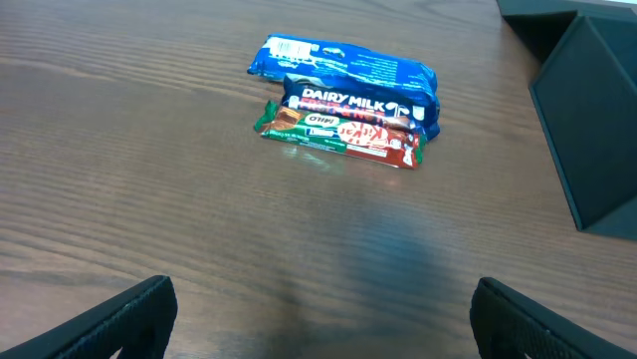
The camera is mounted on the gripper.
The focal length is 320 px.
Question: Order the spot at (110, 308) and the spot at (345, 25) by distance to the camera: which is closest?
Answer: the spot at (110, 308)

Question: If you measured from the camera, how much farther would the spot at (215, 24) be than the spot at (47, 191)?
Answer: approximately 0.152 meters

Question: Please give distance of the spot at (47, 191) from the spot at (198, 83).
Answer: approximately 0.157 meters

Question: How far back from the lens is the spot at (536, 282)?
Answer: approximately 0.216 meters

Question: How far apart, point to point, are the spot at (536, 282) and the spot at (345, 25)?
Answer: approximately 0.343 meters

Question: Estimate how far from the lens the spot at (509, 93) is.
Answer: approximately 0.339 meters

